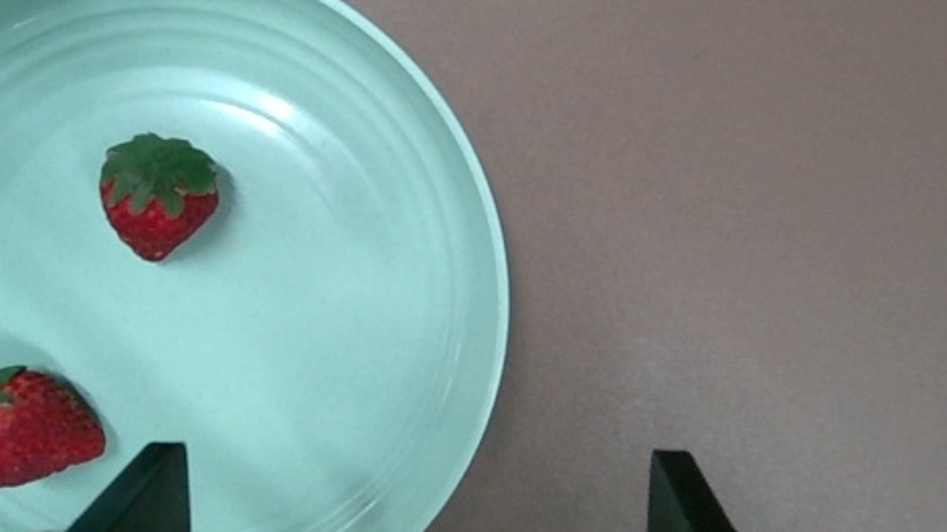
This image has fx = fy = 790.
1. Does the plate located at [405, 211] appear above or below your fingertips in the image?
above
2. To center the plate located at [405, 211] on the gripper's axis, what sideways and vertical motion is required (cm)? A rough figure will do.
1 centimetre to the left / 5 centimetres up
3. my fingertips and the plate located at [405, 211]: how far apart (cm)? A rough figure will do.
~9 centimetres
